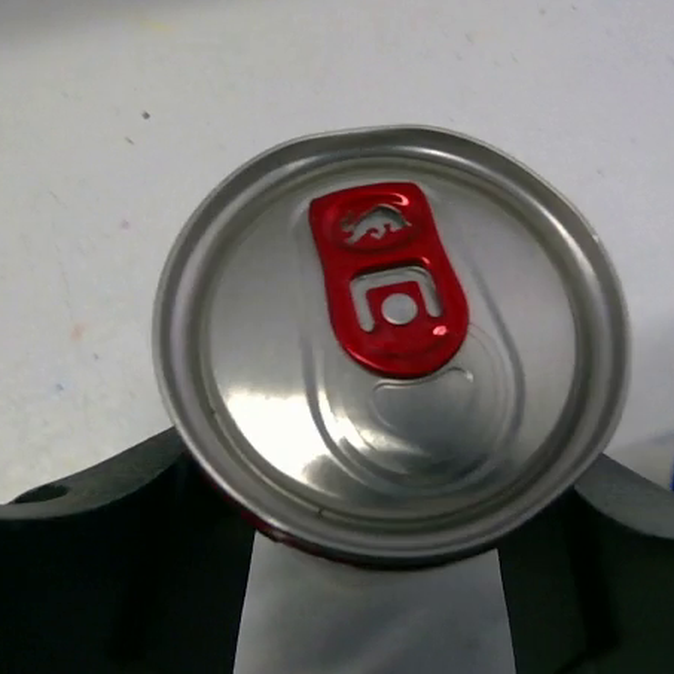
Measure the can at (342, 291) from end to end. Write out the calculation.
Actual size ~ 7.3 cm
Edge pixels: (231, 176), (549, 504)
Apparent size = sqrt((549 - 231)**2 + (504 - 176)**2) = 457 px
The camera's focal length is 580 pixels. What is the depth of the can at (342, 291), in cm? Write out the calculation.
Depth = focal length * actual size / apparent size = 580 * 7.3 / 457 = 9.3 cm
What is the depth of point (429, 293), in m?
0.093
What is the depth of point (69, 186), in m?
0.202
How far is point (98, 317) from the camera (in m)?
0.187
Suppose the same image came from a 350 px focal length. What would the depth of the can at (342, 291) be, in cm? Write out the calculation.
Depth = focal length * actual size / apparent size = 350 * 7.3 / 457 = 5.6 cm
